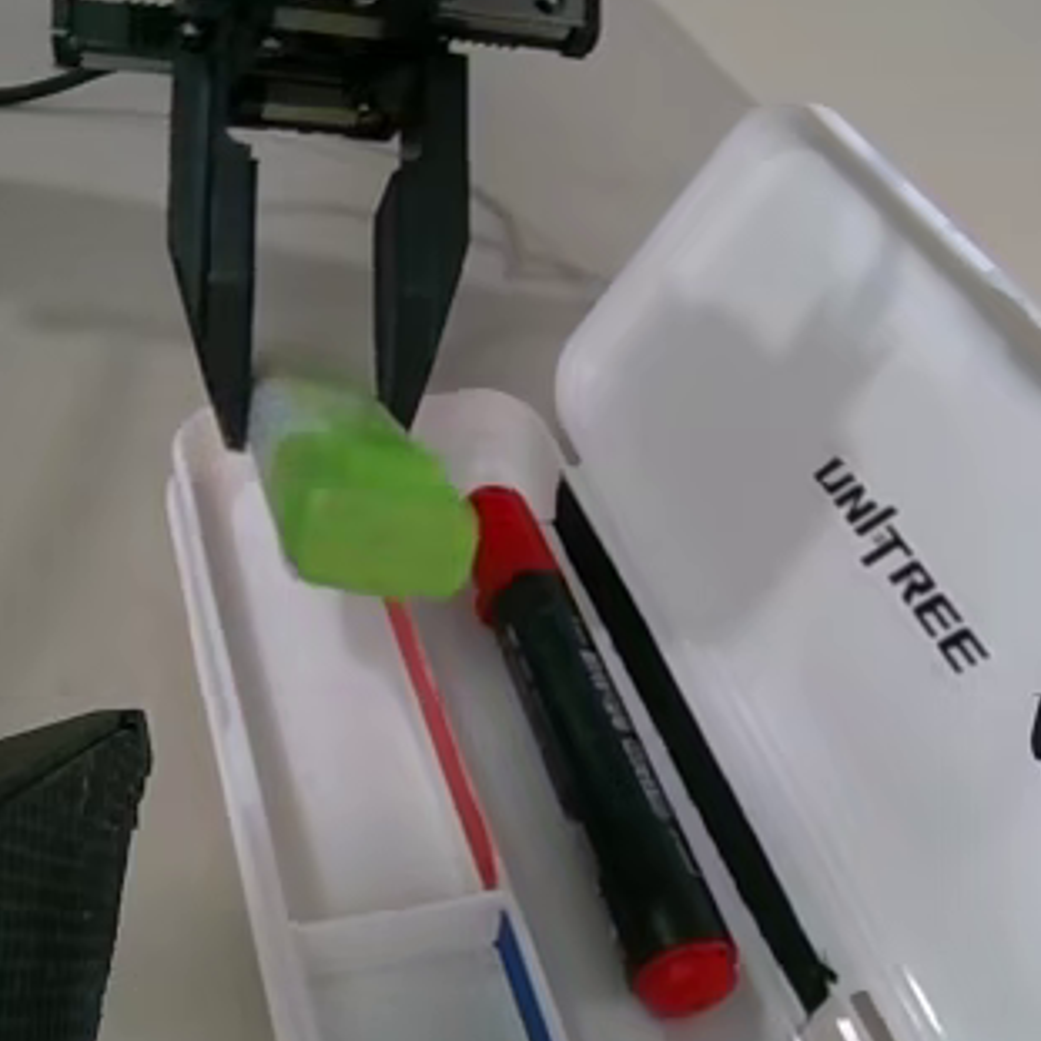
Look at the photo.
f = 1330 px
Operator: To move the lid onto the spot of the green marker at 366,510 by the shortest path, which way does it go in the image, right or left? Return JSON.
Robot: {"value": "left"}
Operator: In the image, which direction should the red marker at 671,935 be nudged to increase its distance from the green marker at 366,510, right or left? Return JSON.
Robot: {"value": "right"}
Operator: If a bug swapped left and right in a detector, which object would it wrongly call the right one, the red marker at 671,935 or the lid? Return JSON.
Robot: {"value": "the red marker"}
